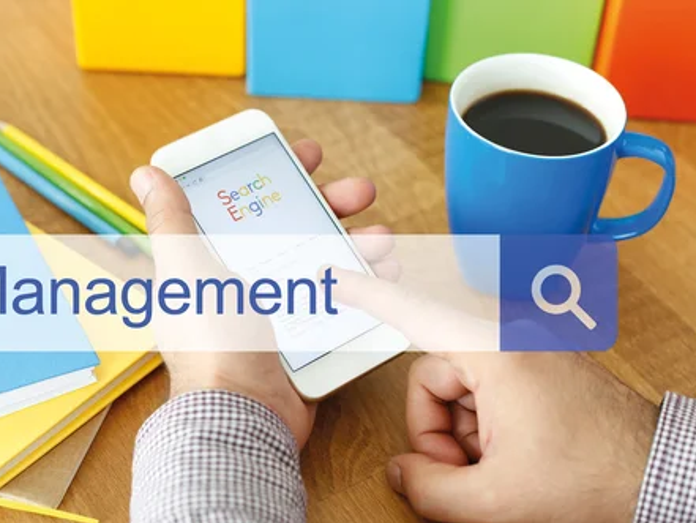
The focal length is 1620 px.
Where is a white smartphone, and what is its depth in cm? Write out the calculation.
Pixel: (278, 204)
Edges: (209, 128), (363, 372)
Apparent size = sqrt((363 - 209)^2 + (372 - 128)^2) = 289 px
Actual size ≈ 14.5 cm
Depth = focal length * actual size / apparent size = 1620 * 14.5 / 289 = 81.3 cm
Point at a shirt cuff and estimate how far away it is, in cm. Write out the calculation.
Pixel: (217, 463)
Edges: (134, 457), (300, 470)
Apparent size = sqrt((300 - 134)^2 + (470 - 457)^2) = 167 px
Actual size ≈ 7.2 cm
Depth = focal length * actual size / apparent size = 1620 * 7.2 / 167 = 69.8 cm
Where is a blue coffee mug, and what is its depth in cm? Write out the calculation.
Pixel: (543, 179)
Edges: (445, 136), (674, 187)
Apparent size = sqrt((674 - 445)^2 + (187 - 136)^2) = 235 px
Actual size ≈ 11.4 cm
Depth = focal length * actual size / apparent size = 1620 * 11.4 / 235 = 78.6 cm
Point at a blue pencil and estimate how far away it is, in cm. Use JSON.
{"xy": [24, 173], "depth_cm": 87.8}
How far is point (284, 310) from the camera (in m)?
0.79
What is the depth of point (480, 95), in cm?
80.9
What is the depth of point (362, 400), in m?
0.79
